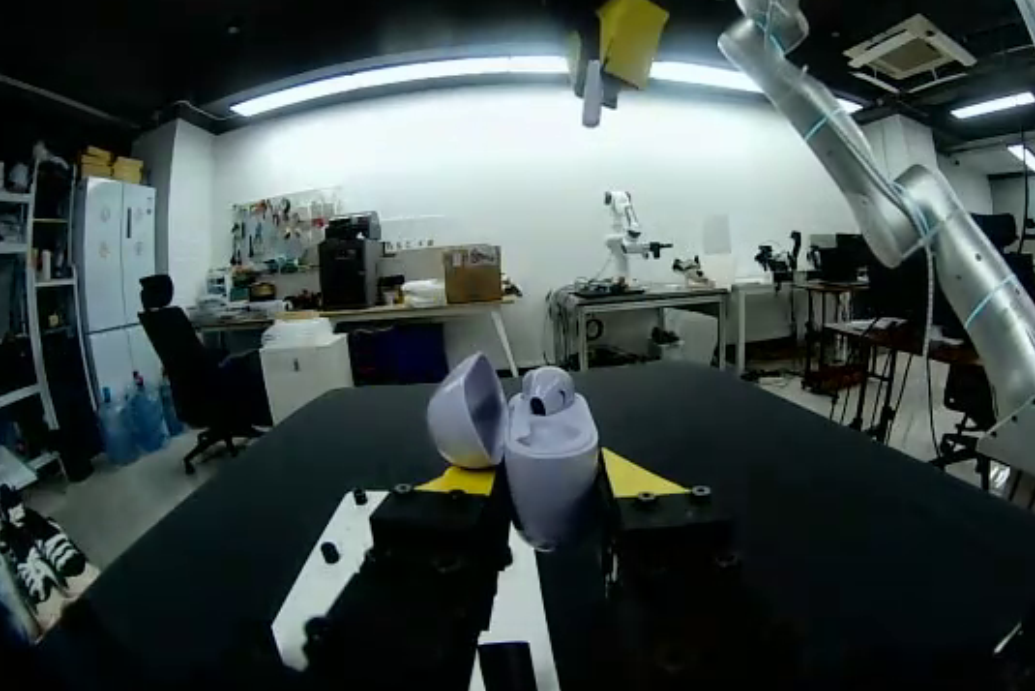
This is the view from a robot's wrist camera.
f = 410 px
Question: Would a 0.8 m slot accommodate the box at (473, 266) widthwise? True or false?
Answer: true

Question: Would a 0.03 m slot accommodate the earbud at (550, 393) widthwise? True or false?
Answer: true

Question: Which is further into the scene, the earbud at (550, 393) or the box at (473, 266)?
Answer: the box

